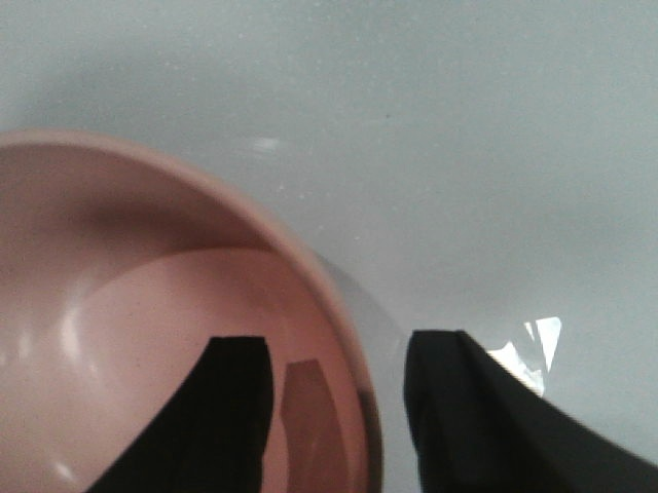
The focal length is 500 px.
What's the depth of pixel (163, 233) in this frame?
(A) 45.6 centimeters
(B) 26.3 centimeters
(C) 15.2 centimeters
C
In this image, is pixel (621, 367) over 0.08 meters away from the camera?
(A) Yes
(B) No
A
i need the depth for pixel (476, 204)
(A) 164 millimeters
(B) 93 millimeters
A
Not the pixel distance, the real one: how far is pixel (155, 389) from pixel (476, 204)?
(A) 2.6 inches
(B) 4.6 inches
B
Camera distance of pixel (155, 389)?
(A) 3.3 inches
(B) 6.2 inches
B
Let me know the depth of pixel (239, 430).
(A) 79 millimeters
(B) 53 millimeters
A
